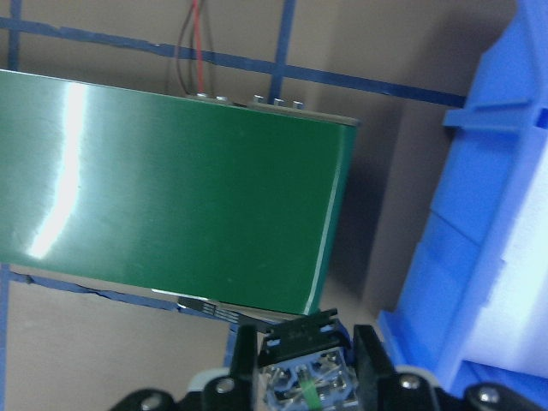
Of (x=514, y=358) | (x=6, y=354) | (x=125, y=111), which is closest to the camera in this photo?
(x=125, y=111)

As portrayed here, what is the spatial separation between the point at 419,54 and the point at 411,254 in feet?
0.579

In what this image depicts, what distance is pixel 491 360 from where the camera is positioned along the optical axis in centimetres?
35.8

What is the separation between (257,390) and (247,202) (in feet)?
0.581

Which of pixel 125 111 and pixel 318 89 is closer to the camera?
pixel 125 111

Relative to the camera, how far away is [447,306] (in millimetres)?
274

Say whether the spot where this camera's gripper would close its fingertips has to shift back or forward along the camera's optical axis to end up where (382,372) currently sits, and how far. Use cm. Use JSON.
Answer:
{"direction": "back", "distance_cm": 4.1}

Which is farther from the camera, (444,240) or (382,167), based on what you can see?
(382,167)

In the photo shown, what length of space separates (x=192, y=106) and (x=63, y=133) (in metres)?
0.100

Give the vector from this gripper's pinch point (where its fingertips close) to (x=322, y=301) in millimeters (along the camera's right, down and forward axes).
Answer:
(33, 36, 225)

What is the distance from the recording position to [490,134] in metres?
0.269

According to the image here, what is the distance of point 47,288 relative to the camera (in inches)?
15.80

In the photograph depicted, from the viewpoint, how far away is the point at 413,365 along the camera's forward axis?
294mm

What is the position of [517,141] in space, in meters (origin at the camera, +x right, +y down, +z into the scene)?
(0.135, -0.036, 0.222)

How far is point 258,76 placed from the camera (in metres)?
0.346

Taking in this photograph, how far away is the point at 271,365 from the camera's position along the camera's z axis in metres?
0.147

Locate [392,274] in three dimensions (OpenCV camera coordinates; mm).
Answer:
(110, 65, 375)

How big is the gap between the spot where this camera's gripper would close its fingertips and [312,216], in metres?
0.147

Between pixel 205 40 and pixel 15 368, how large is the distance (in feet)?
1.290

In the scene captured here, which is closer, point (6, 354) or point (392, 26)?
point (392, 26)

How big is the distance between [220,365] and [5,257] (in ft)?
0.722

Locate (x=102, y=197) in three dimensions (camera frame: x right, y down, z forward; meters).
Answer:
(-0.132, -0.006, 0.303)

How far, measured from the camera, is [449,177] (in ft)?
1.079

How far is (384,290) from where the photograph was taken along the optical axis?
379 millimetres

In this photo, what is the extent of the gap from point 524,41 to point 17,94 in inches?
13.69

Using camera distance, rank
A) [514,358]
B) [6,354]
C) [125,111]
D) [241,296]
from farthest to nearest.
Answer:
[6,354] → [514,358] → [241,296] → [125,111]

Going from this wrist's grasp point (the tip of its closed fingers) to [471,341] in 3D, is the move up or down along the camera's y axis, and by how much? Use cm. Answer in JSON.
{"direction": "down", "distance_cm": 6.3}
